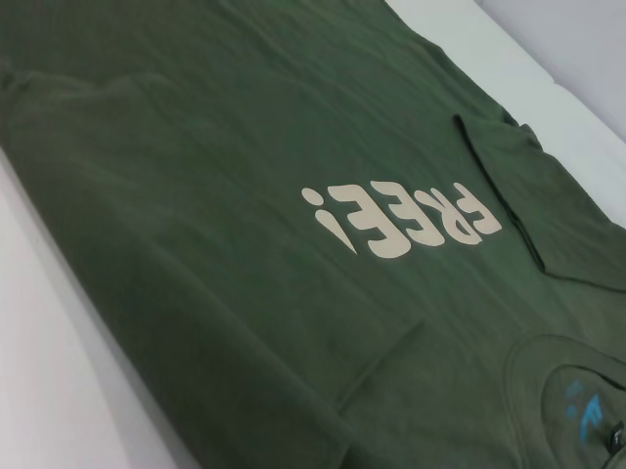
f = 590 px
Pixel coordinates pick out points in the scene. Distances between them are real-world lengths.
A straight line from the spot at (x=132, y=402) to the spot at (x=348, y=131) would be 25.8 centimetres long.
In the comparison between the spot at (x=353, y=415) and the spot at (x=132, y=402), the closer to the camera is the spot at (x=132, y=402).
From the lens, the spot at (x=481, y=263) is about 37.3 centimetres away.
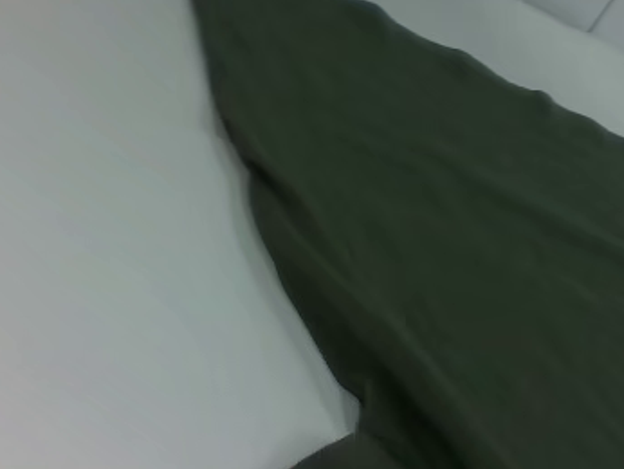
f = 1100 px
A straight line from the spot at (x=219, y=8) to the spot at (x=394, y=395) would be 27.5 centimetres long.
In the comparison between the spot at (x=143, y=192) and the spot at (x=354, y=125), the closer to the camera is the spot at (x=143, y=192).
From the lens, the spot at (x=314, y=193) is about 41.4 centimetres away.
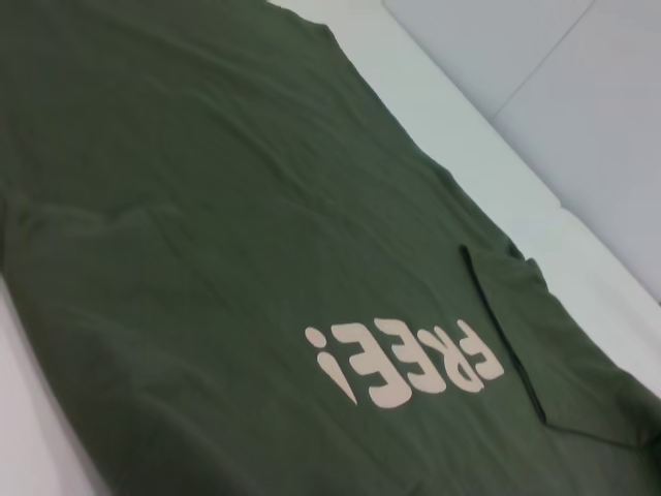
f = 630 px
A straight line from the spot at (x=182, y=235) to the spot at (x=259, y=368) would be 8.6 centimetres long.
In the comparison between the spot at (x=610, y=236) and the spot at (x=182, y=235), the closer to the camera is the spot at (x=182, y=235).
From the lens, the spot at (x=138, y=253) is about 29.9 centimetres away.
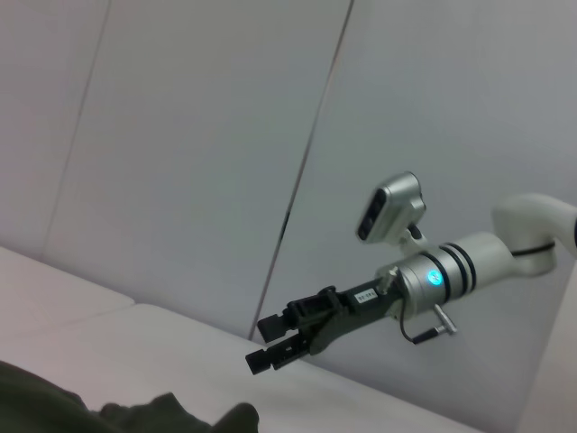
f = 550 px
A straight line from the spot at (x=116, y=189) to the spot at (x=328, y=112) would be 36.3 centimetres long.
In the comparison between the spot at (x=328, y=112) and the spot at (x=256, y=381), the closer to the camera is the spot at (x=256, y=381).
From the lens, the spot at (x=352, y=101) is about 79.3 centimetres away.
